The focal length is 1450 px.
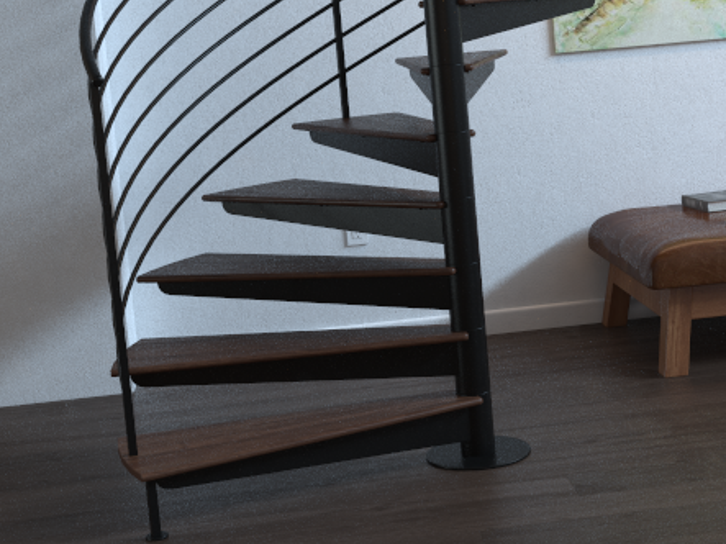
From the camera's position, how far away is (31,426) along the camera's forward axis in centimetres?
496

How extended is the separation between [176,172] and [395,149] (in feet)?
4.61

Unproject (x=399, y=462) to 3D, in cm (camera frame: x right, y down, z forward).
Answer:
(10, 54, 420)

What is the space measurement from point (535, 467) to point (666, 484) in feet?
1.29

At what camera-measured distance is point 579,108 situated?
555 cm

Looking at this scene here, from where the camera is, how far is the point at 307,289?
14.0ft

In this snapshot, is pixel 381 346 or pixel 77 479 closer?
pixel 381 346

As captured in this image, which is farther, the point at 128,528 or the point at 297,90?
the point at 297,90

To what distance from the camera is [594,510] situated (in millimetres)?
3670

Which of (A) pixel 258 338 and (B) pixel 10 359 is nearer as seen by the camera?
(A) pixel 258 338

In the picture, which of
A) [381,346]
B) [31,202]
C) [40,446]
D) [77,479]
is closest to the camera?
[381,346]

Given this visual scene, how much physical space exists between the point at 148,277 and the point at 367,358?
740 millimetres

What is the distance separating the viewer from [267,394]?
509 centimetres

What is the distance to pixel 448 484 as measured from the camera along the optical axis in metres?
3.98

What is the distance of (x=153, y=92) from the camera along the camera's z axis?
5.41 m

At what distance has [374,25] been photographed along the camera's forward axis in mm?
5433

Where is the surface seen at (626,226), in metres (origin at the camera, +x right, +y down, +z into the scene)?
(0.96, -0.16, 5.23)

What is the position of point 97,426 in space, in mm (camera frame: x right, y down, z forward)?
(-872, 506, 4885)

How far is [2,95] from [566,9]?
1.98m

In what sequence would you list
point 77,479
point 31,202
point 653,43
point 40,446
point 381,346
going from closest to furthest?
1. point 381,346
2. point 77,479
3. point 40,446
4. point 31,202
5. point 653,43

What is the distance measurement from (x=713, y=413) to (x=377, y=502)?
113 cm

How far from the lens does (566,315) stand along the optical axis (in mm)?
5669

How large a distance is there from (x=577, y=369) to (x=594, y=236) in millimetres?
675
